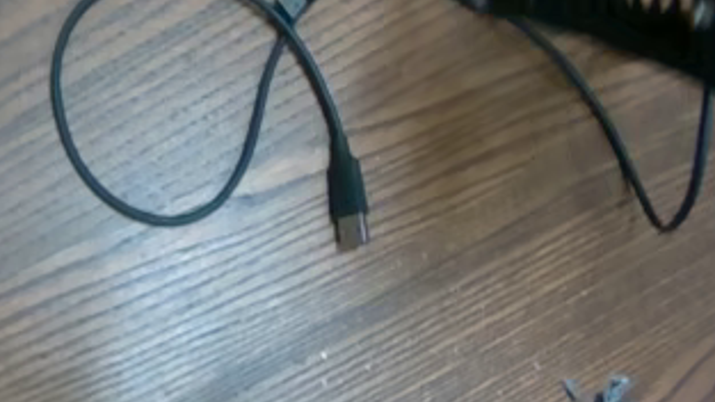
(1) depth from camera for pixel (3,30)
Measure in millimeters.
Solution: 298 millimeters
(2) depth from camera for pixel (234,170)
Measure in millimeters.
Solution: 320 millimeters
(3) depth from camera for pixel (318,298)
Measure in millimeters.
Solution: 320 millimeters
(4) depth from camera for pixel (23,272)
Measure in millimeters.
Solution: 281 millimeters
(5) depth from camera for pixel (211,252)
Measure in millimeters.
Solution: 309 millimeters
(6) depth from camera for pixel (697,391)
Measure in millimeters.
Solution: 373 millimeters
